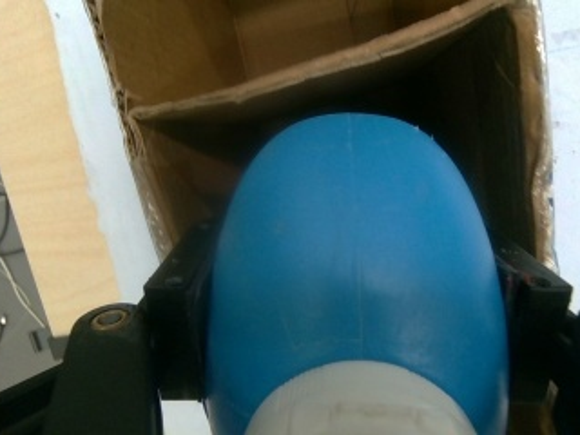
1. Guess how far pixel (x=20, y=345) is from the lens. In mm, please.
It's roughly 1133 mm from the lens.
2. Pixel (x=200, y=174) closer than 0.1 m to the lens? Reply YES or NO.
NO.
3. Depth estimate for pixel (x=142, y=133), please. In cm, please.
Pixel (x=142, y=133) sits about 10.3 cm away.
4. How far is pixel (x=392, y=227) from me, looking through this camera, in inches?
The depth is 2.8 in.
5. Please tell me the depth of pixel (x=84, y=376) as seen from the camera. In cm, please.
I'd say 5.6 cm.
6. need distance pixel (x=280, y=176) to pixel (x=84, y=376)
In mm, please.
~47 mm
